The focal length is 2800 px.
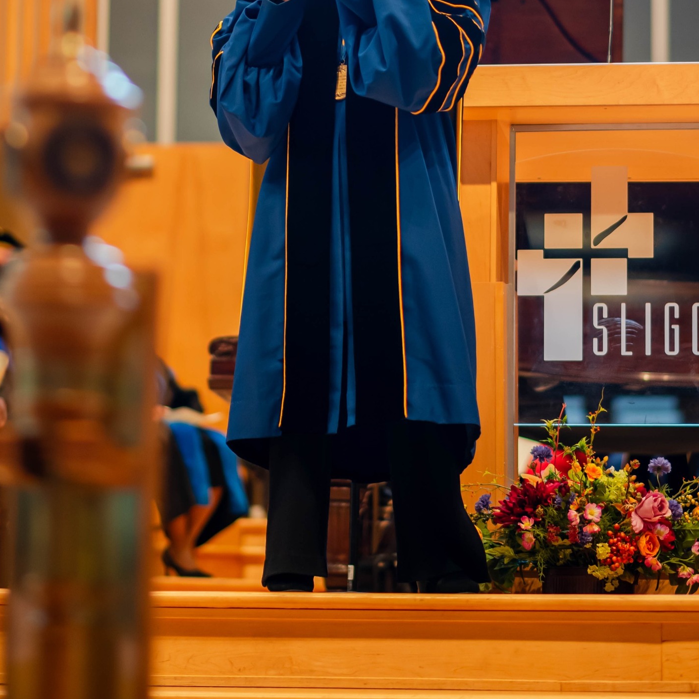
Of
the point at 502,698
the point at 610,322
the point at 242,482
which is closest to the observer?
the point at 502,698

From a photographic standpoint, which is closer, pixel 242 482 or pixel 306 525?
pixel 306 525

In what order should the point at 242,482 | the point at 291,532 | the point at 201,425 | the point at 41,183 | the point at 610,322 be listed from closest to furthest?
the point at 41,183, the point at 291,532, the point at 610,322, the point at 201,425, the point at 242,482

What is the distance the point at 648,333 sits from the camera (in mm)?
6449

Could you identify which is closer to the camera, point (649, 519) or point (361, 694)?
point (361, 694)

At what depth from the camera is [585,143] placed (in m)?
6.62

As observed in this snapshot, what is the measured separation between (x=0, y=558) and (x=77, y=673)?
5.69 m

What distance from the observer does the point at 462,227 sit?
599 cm

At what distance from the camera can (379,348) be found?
18.0 ft

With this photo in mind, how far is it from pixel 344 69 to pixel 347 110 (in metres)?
0.09

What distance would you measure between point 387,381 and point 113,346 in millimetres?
3700

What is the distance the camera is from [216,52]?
5.86 m

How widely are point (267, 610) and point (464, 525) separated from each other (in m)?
0.77

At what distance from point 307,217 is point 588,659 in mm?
1257

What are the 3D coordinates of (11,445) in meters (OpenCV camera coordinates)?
(-0.21, 0.06, 1.75)

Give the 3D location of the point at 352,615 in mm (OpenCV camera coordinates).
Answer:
(5, 450, 4755)

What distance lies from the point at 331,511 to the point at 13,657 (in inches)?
258

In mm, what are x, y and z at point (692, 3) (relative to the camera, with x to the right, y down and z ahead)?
(2269, -2285, 18502)

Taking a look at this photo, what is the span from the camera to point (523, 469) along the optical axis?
636 cm

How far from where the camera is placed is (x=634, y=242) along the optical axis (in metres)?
6.48

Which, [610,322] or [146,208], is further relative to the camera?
[146,208]

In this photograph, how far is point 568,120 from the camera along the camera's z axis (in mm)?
6626

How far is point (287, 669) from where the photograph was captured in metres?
4.76
